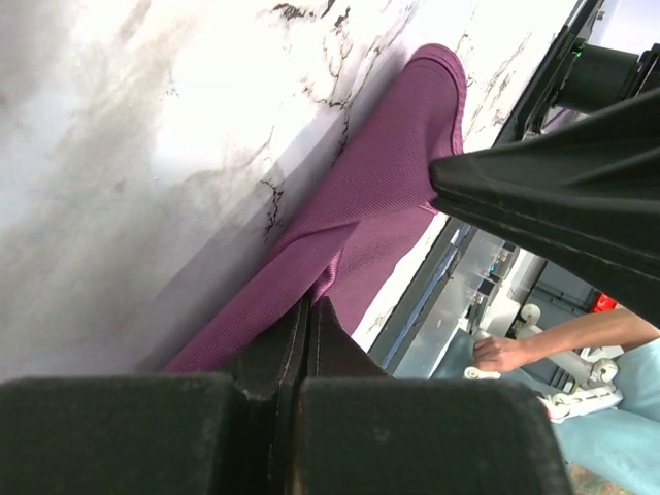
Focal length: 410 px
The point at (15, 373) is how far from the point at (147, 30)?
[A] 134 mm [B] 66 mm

[B]

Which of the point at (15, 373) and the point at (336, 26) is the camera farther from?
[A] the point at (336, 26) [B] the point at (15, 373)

[A]

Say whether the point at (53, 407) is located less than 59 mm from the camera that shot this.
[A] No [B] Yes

[B]

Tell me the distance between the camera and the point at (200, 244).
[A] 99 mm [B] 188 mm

[A]

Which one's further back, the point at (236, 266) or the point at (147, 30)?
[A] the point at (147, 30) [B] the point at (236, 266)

[B]

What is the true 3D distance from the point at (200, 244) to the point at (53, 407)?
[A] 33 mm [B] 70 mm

[B]

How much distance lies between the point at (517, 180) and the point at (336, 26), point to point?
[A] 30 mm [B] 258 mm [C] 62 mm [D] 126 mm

[C]

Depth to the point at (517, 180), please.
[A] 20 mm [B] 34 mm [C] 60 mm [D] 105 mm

[D]

